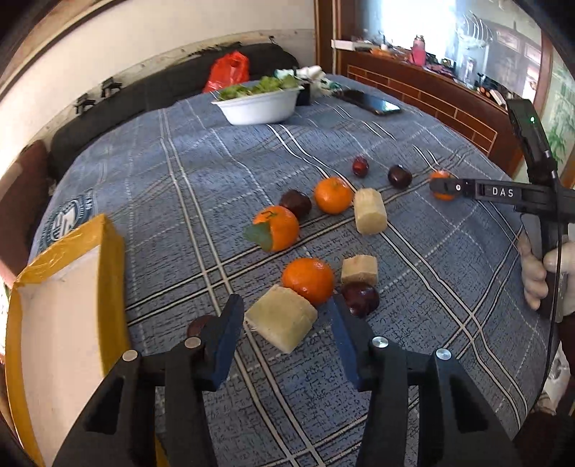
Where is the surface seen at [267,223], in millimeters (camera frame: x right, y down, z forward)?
(-14, -13, 161)

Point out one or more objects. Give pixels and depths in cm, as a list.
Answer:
- yellow-rimmed tray (107, 252): 15.4 cm
- pale cut chunk (283, 318): 11.8 cm
- dark plum (360, 299): 13.1 cm

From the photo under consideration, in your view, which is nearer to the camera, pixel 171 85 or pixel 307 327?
pixel 307 327

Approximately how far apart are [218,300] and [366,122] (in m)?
0.336

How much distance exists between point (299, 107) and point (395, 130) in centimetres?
18.0

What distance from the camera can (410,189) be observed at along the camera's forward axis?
0.224 metres

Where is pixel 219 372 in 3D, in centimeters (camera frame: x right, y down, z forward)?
(-2.5, 4.8, 6.8)

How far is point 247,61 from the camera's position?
73.5cm

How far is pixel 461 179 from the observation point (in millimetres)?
160

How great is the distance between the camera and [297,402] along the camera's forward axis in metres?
0.112

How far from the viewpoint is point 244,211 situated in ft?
0.700

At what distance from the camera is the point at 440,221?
0.193 metres

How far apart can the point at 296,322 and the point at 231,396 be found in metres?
0.069

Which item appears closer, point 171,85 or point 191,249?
point 191,249

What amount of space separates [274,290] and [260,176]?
0.149 metres

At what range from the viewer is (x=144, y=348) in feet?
0.434

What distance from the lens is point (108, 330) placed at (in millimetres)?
109

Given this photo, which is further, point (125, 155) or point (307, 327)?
point (125, 155)
